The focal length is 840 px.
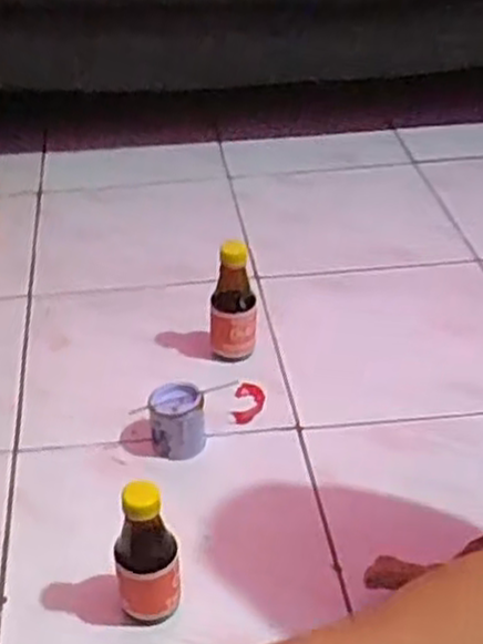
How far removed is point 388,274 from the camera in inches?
46.80

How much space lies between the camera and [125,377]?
0.99 meters

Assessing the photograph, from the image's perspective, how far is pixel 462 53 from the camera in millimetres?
1563

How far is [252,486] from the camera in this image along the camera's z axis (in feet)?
2.69

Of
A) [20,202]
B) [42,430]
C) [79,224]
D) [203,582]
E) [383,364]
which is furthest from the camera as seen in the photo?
[20,202]

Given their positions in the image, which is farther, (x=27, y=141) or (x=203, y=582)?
(x=27, y=141)

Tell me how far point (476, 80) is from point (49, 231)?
2.941ft

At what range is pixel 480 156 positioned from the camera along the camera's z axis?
1472mm

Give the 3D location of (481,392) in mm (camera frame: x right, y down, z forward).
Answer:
(268, 81, 966)

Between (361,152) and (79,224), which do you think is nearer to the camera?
(79,224)

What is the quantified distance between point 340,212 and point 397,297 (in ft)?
0.71

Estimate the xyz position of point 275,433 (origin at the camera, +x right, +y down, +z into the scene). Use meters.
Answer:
(0.036, 0.119, 0.895)

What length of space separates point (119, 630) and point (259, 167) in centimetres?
93.7

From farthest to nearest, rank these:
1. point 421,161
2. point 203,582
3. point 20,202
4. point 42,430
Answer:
point 421,161 → point 20,202 → point 42,430 → point 203,582

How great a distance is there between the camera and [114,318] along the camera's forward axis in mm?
1089

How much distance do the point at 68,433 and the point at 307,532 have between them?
27.5 cm

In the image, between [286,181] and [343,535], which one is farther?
[286,181]

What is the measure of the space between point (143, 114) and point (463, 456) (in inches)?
33.33

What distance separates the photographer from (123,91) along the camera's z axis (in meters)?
1.41

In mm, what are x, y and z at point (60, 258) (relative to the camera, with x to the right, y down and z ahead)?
(-245, -85, 1144)

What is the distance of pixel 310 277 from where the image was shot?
3.819 ft

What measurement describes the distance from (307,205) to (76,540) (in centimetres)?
72.7

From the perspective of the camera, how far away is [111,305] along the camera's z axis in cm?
111.4
